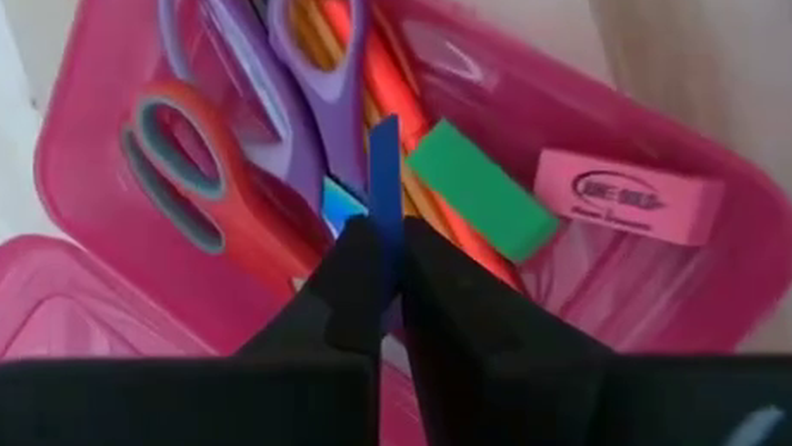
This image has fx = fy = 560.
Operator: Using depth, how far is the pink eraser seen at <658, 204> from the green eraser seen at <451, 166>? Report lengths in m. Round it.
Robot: 0.06 m
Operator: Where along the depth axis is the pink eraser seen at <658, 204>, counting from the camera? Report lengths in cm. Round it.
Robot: 16 cm
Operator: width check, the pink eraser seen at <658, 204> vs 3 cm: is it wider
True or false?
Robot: False
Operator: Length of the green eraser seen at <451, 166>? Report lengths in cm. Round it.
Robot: 5 cm
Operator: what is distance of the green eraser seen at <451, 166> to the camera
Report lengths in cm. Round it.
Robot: 17 cm
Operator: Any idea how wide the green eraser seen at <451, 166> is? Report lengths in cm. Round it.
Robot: 2 cm
